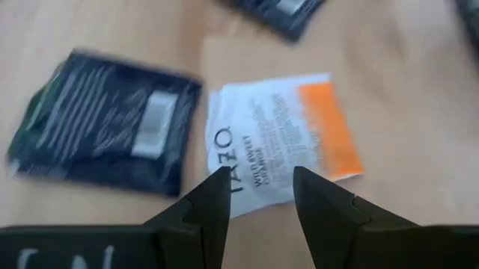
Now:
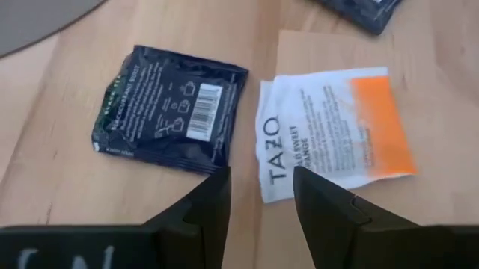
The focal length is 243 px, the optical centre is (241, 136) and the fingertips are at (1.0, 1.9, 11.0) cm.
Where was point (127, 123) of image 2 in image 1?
[58, 139]
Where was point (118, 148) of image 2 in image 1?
[46, 168]
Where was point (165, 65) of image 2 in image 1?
[108, 75]
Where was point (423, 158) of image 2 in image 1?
[368, 158]
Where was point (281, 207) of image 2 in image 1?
[238, 222]
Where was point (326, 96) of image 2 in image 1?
[276, 104]
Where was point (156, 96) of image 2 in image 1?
[97, 108]
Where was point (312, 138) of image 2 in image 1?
[266, 147]
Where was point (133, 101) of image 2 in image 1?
[66, 115]
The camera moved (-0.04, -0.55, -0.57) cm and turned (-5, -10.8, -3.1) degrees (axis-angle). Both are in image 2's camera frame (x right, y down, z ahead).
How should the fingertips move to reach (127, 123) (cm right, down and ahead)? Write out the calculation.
Same point in image 1: (58, 139)
Lens distortion: small
With the camera's turn undone = (58, 139) rotated by (5, 10.8, 3.1) degrees = (122, 111)
Disparity in y = 111 - 123 = -12 px
Pixels from centre = 111 - 136 = -25 px
Depth = (focal length * move down - pixels from centre * move ahead) / disparity = (243 * (-0.55) - (-25) * (-0.57)) / (-12) = (-133.65 - 14.25) / (-12) = -147.9 / (-12) = 12.3 cm
Right of the camera = (x - centre x) * depth / focal length = (127 - 241) * 12.3 / 243 = -5.8 cm
Down from the camera = (y - centre y) * depth / focal length = (123 - 136) * 12.3 / 243 = -0.7 cm
Offset = (right, down, depth) - fingertips = (-5.8, -0.7, 12.3) - (1.0, 1.9, 11.0) = (-6.8, -2.6, 1.3) cm
Between the fingers? no
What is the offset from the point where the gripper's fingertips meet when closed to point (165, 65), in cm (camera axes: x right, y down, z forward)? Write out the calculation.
Same point in image 1: (108, 75)
Lens distortion: small
With the camera's turn undone = (108, 75) rotated by (5, 10.8, 3.1) degrees = (164, 52)
Disparity in y = 52 - 65 = -13 px
Pixels from centre = 52 - 136 = -84 px
Depth = (focal length * move down - pixels from centre * move ahead) / disparity = (243 * (-0.55) - (-84) * (-0.57)) / (-13) = (-133.65 - 47.88) / (-13) = -181.53 / (-13) = 14.0 cm
Right of the camera = (x - centre x) * depth / focal length = (165 - 241) * 14.0 / 243 = -4.4 cm
Down from the camera = (y - centre y) * depth / focal length = (65 - 136) * 14.0 / 243 = -4.1 cm
Offset = (right, down, depth) - fingertips = (-4.4, -4.1, 14.0) - (1.0, 1.9, 11.0) = (-5.4, -6.0, 3.0) cm
Between the fingers? no
